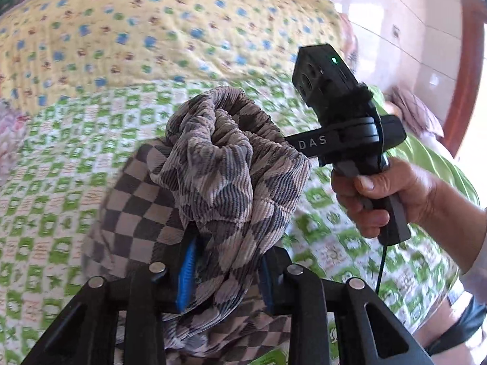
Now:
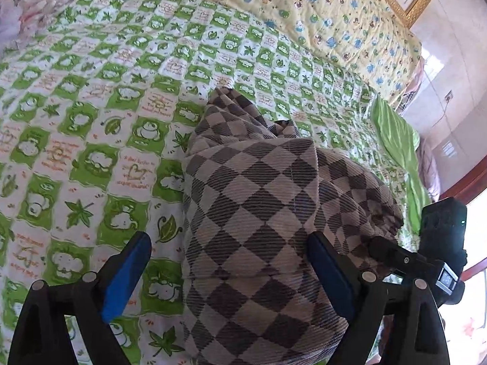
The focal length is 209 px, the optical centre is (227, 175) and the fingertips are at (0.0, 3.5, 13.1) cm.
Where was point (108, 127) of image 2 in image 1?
[64, 225]
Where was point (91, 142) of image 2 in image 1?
[56, 238]
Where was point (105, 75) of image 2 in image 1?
[59, 189]
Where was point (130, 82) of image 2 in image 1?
[74, 188]
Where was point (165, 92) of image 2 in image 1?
[97, 186]
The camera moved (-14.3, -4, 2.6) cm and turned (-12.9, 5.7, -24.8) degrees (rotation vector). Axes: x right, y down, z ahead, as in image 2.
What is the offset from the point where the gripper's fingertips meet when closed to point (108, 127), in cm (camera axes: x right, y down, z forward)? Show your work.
Match in image 1: (64, 225)
Lens distortion: too large to triangulate
Depth by eye ≈ 18.3 cm
Right of the camera ≈ -12.0 cm
Down from the camera ≈ -4.9 cm
Offset = (right, down, depth) - fingertips = (-12.0, -4.9, 18.3) - (0.0, 3.5, 13.1) = (-12.0, -8.4, 5.2) cm
Is that point where the fingertips would close? no
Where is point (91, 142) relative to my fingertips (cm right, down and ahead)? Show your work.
Match in image 1: (56, 238)
Lens distortion: too large to triangulate
Depth by eye ≈ 16.7 cm
Right of the camera ≈ -13.0 cm
Down from the camera ≈ -3.2 cm
Offset = (right, down, depth) - fingertips = (-13.0, -3.2, 16.7) - (0.0, 3.5, 13.1) = (-13.0, -6.7, 3.6) cm
Is that point where the fingertips would close? no
